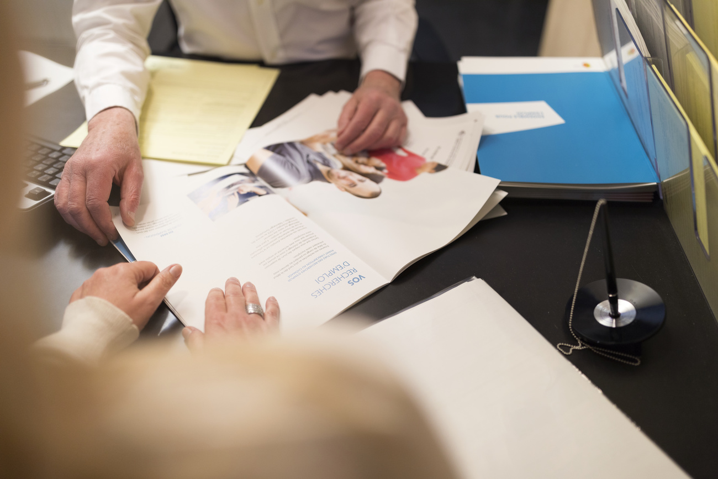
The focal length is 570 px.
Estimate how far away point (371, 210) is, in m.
0.611
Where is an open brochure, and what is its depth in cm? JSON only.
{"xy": [303, 222], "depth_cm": 59.1}
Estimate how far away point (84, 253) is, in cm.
57.5
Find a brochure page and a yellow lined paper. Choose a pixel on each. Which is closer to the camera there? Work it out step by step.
Brochure page: pixel (243, 248), depth ≈ 56.5 cm
Yellow lined paper: pixel (196, 110), depth ≈ 78.5 cm
Comparison: 56.5 < 78.5
Closer to the camera: brochure page
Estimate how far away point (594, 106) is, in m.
0.736
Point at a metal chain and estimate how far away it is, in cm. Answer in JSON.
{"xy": [579, 342], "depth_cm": 49.0}
